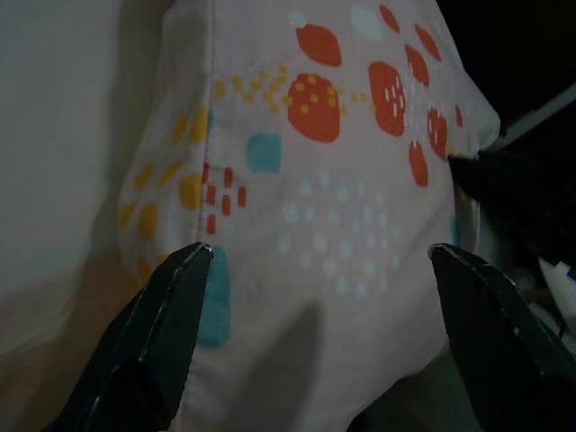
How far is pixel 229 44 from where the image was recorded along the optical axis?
0.580ft

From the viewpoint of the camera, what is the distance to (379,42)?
0.744 ft

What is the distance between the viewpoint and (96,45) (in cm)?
25.6

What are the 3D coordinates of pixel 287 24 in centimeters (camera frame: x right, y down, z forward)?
(-0.1, -10.0, 19.4)

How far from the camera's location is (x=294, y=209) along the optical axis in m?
0.157

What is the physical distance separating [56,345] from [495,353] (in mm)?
213

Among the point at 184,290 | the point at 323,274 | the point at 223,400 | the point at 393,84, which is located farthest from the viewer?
the point at 393,84

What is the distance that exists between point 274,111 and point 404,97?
0.100 meters

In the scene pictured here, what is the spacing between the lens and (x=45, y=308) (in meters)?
0.182

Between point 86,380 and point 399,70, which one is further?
point 399,70

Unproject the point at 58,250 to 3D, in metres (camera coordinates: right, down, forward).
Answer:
(-0.114, 0.018, 0.182)

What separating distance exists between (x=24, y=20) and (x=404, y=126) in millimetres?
254

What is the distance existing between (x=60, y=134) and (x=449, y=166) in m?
0.250

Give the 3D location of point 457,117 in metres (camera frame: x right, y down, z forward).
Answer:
(0.132, -0.076, 0.288)

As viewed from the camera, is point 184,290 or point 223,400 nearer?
point 184,290

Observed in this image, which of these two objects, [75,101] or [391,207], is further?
[75,101]

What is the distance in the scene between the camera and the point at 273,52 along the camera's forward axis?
0.593 ft

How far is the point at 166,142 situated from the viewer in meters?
0.172

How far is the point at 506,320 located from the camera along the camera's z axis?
74 millimetres

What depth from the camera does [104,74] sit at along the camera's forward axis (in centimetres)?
24.6

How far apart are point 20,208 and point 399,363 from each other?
20.8 cm

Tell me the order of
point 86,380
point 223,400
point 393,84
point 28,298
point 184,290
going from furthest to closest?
point 393,84 → point 28,298 → point 223,400 → point 184,290 → point 86,380
